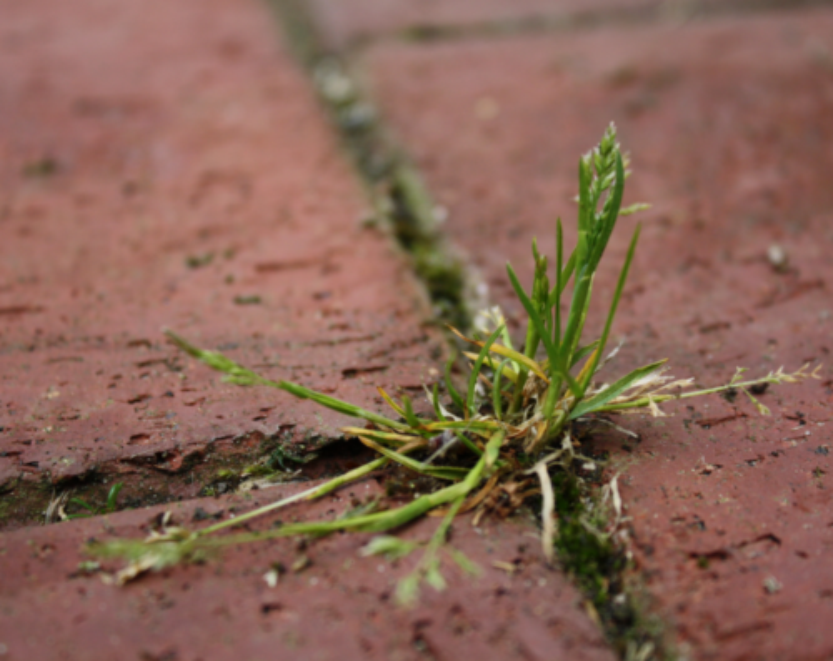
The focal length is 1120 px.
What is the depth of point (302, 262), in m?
0.260
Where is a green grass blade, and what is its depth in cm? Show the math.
Location: (280, 385)
Opposite edges: (165, 333), (404, 430)
Apparent size = √((404 - 165)² + (430 - 333)²) = 258 px
Actual size ≈ 4.2 cm
Depth = focal length × actual size / apparent size = 1120 × 4.2 / 258 = 18.2 cm
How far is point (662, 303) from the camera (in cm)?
24.4
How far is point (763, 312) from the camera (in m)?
0.241
